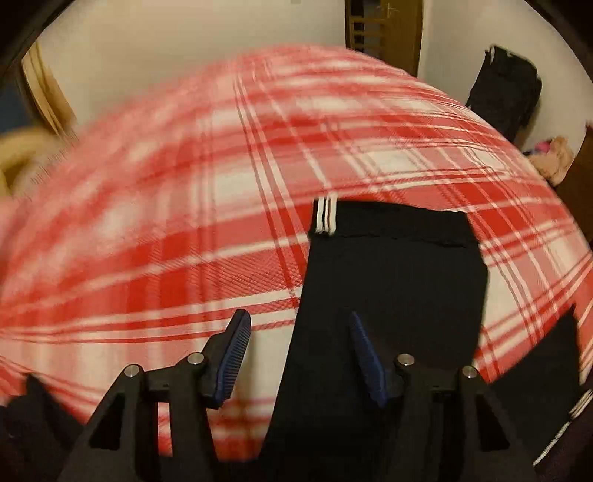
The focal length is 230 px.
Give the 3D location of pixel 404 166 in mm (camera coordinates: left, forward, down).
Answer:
(-94, 176, -78)

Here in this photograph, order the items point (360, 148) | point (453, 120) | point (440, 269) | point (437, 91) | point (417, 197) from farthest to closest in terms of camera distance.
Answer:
point (437, 91) > point (453, 120) > point (360, 148) > point (417, 197) > point (440, 269)

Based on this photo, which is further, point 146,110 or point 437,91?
point 146,110

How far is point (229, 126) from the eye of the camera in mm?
239

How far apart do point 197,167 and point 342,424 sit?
24.0 centimetres

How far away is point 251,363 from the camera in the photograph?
108 mm

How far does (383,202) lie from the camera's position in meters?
0.154

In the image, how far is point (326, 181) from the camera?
0.170m

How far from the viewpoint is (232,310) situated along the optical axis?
124 millimetres

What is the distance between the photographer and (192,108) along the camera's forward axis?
0.312 metres

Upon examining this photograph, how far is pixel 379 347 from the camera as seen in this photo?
0.080 meters

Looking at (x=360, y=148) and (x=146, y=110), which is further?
(x=146, y=110)

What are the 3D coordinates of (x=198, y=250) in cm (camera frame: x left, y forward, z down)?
(7.0, 14.9, -0.3)

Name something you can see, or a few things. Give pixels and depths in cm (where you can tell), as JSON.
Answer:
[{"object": "wooden door", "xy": [385, 25]}, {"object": "flat pant leg", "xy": [393, 274], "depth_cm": 12.7}, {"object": "dark bag", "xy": [507, 88]}]

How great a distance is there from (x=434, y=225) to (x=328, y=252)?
8.1 cm

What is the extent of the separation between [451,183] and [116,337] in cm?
30.4

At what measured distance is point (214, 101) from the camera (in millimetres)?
308

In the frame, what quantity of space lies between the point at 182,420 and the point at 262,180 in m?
0.171
